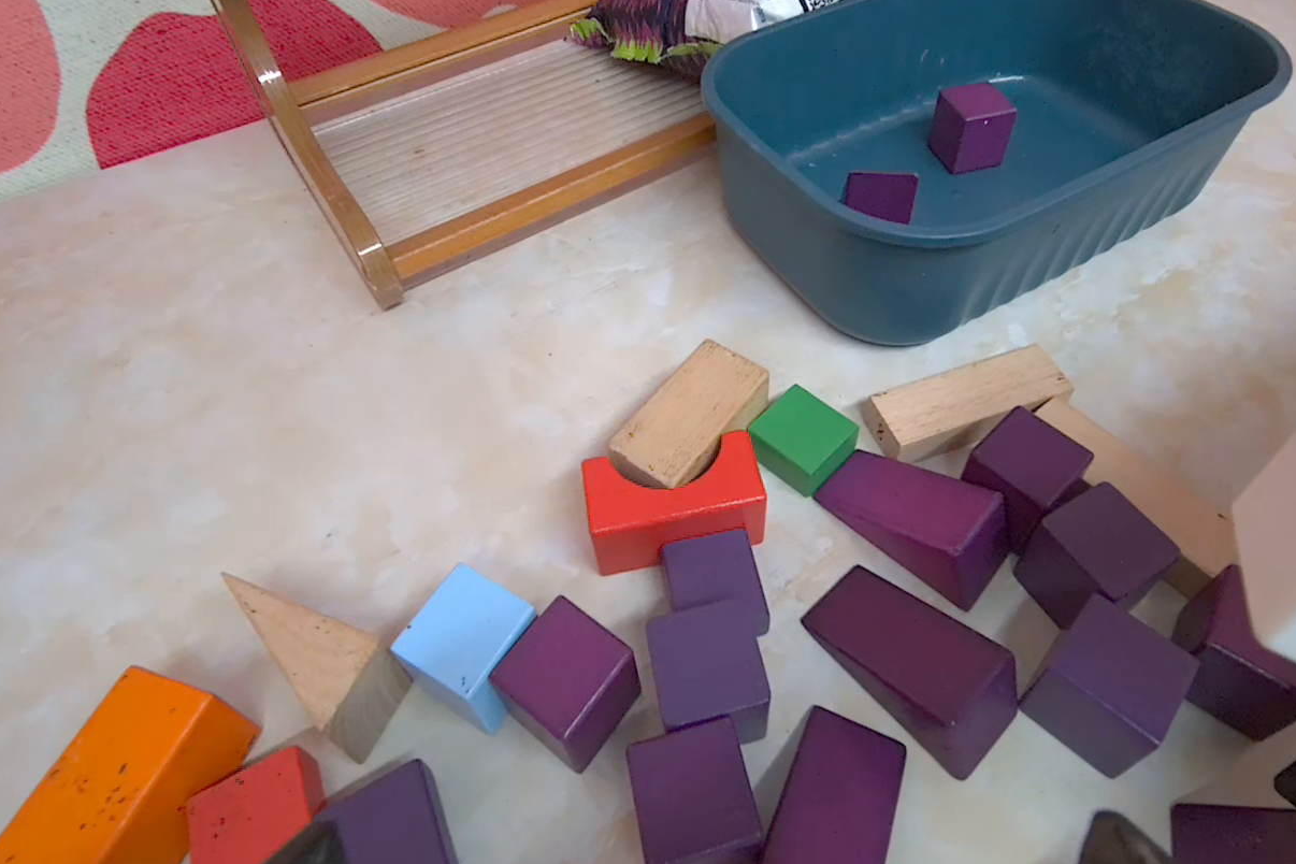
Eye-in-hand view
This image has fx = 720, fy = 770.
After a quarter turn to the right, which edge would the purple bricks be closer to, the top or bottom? Bottom
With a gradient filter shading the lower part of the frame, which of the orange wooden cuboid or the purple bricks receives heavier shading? The orange wooden cuboid
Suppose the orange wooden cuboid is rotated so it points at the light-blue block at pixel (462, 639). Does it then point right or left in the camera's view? Right
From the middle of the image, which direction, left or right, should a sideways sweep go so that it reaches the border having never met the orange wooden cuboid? Right
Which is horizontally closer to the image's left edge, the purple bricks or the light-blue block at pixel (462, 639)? The light-blue block
